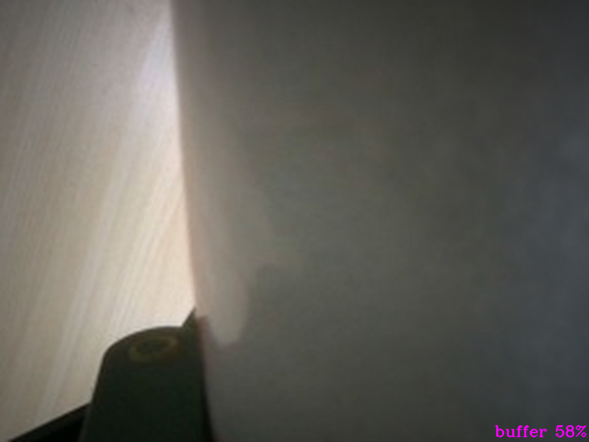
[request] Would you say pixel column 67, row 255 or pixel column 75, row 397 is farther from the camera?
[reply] Probably pixel column 75, row 397.
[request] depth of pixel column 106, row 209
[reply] The camera is 25.3 cm from pixel column 106, row 209.
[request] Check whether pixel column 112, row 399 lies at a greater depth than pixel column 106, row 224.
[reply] no
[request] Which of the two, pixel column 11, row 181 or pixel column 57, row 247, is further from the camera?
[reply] Pixel column 57, row 247 is farther.
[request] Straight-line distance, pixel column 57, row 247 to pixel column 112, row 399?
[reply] The distance is about 17.7 cm.
